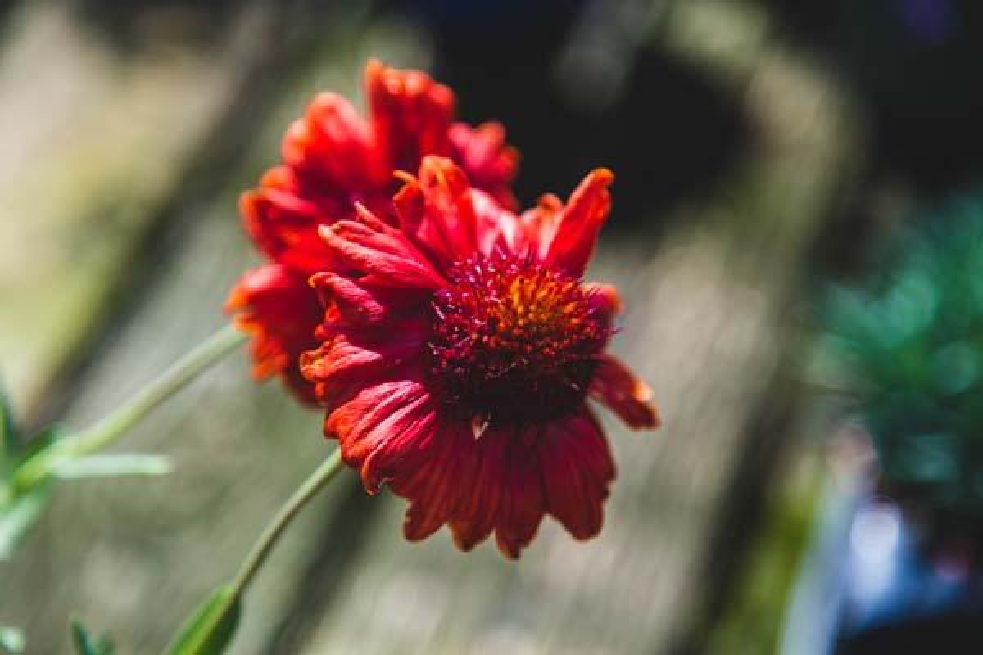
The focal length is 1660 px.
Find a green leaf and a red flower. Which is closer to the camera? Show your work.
Green leaf: at (113, 465), depth ~ 29.2 cm
Red flower: at (472, 357), depth ~ 24.9 cm
Compare the depths: 24.9 < 29.2
Closer: red flower
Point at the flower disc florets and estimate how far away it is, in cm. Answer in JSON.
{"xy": [513, 341], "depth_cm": 25.0}
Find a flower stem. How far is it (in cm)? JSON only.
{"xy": [128, 410], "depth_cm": 27.4}
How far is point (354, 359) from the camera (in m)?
0.237
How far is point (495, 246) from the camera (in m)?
0.256
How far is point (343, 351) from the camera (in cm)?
23.6
